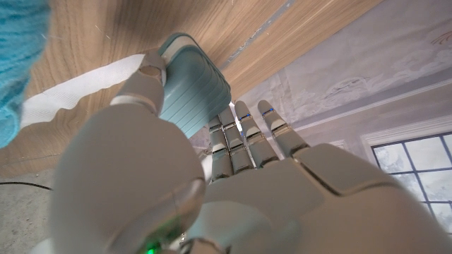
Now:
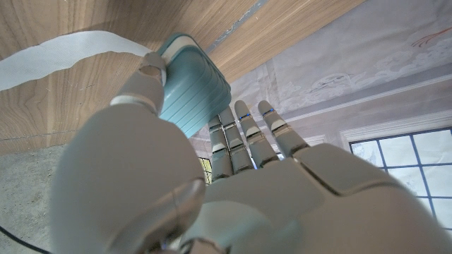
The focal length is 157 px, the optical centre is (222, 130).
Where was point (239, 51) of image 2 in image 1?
[251, 64]
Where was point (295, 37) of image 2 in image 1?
[306, 46]
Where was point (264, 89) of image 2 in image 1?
[278, 98]
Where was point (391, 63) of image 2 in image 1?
[410, 63]
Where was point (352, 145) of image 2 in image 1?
[374, 149]
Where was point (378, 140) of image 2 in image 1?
[403, 142]
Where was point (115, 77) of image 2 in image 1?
hidden
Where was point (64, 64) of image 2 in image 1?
[102, 88]
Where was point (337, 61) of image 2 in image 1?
[351, 65]
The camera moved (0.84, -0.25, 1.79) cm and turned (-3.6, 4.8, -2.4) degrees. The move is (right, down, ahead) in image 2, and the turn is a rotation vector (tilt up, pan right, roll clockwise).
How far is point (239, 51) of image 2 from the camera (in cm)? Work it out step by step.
Same point in image 1: (251, 64)
Lens distortion: small, but non-square pixels can throw off triangulation
Depth: about 41.6 cm
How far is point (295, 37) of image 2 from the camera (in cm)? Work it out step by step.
Same point in image 1: (306, 46)
Lens distortion: small, but non-square pixels can throw off triangulation
Depth: about 44.3 cm
